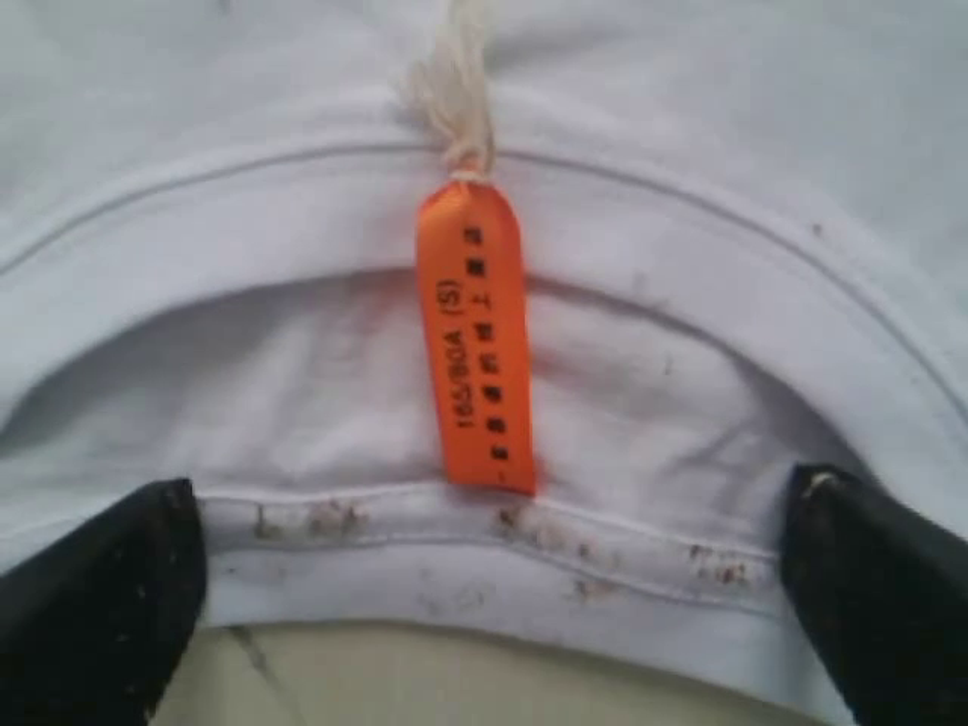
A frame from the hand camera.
[request] Sideways move to line up with the orange neck tag at (480, 338), please. A rough figure will do. Use a full sentence.
[reply] The lateral offset of the orange neck tag at (480, 338) from the gripper fingertips is 2 mm left.
[request] how far should the hand go to the side and up or down to be in front of the ribbed collar at (499, 530)
A rough figure will do. Use a full sentence.
[reply] The sideways and vertical offset from the gripper's axis to the ribbed collar at (499, 530) is 1 mm right and 2 mm down.
[request] Please report the up or down distance, in the wrist camera image, between the gripper's pointing line and the orange neck tag at (480, 338). A rough figure will do. Use a full sentence.
[reply] In the end effector frame, the vertical misalignment between the approach axis and the orange neck tag at (480, 338) is 32 mm up.
